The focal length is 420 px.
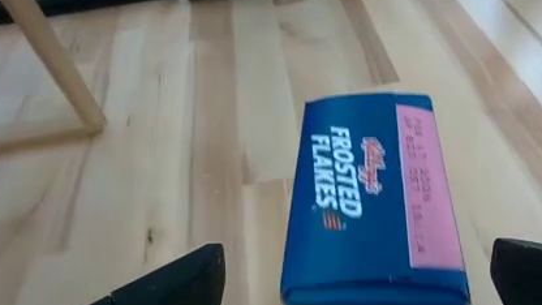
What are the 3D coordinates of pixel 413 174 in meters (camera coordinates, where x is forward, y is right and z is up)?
(0.109, 0.038, -0.006)

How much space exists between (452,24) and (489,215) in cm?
22.5

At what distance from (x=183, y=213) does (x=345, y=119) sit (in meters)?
0.180

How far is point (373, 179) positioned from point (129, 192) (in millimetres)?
228

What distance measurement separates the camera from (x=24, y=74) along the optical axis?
0.422m

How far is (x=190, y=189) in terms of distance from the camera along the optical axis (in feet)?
0.965

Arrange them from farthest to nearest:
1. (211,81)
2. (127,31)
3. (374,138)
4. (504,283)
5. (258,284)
(127,31) > (211,81) > (258,284) > (374,138) > (504,283)

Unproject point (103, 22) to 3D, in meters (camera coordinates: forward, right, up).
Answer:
(0.481, -0.176, 0.136)

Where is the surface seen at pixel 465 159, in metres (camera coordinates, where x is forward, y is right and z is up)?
(0.275, 0.133, -0.005)

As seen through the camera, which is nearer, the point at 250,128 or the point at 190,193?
the point at 190,193

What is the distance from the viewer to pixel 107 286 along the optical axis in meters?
0.250

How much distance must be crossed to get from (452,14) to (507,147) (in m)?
0.184

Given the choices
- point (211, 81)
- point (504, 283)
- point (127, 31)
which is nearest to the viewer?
point (504, 283)

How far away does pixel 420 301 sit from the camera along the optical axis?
88 mm

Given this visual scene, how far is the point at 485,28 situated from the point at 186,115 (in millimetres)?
281

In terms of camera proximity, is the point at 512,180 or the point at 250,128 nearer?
the point at 512,180

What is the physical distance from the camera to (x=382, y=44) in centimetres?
38.4

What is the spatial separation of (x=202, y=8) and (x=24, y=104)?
0.200m

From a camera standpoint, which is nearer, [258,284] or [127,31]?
[258,284]

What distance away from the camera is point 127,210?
28.9 centimetres

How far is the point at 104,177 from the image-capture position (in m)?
0.315

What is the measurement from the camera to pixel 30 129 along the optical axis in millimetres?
359

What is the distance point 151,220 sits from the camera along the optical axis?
0.280m
